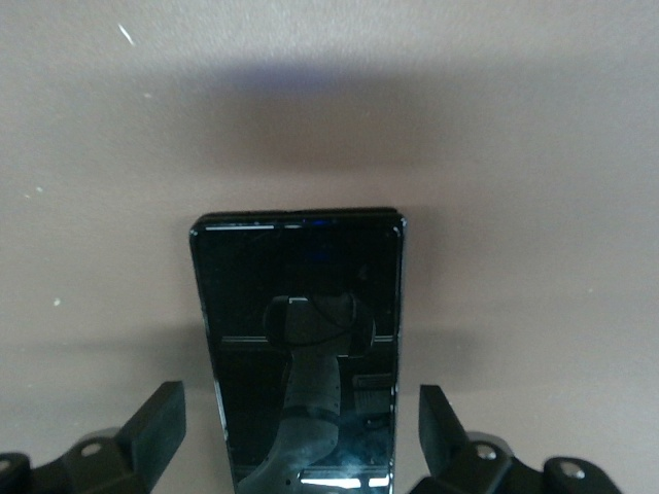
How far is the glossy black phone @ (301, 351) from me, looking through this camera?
0.148 meters
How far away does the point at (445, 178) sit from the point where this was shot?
0.135 meters
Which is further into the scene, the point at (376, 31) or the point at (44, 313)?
the point at (44, 313)
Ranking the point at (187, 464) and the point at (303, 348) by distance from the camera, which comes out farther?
the point at (187, 464)
